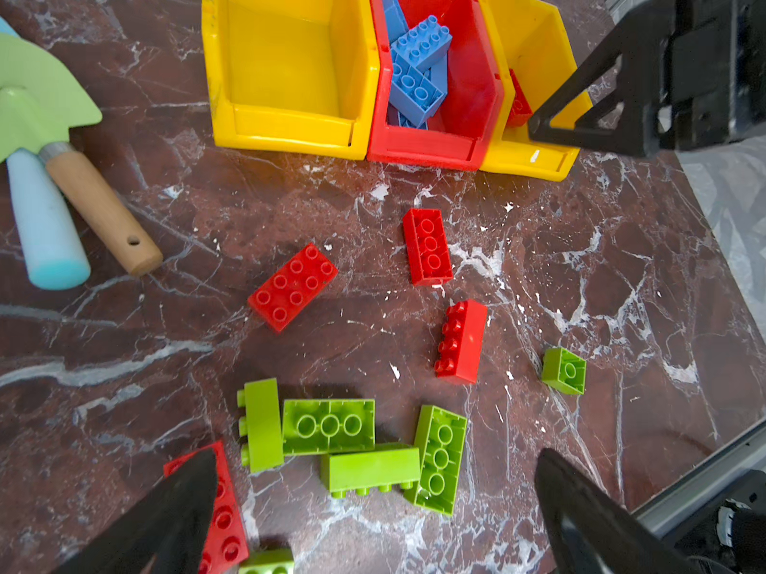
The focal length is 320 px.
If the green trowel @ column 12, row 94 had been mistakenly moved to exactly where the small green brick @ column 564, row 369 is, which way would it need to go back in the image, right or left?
left
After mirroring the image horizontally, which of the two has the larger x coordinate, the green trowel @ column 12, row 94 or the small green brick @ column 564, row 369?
the green trowel
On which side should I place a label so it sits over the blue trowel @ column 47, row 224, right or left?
left
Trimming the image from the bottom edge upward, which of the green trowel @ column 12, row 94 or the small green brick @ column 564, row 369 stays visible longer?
the green trowel
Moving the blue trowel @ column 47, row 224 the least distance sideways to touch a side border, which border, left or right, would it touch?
left
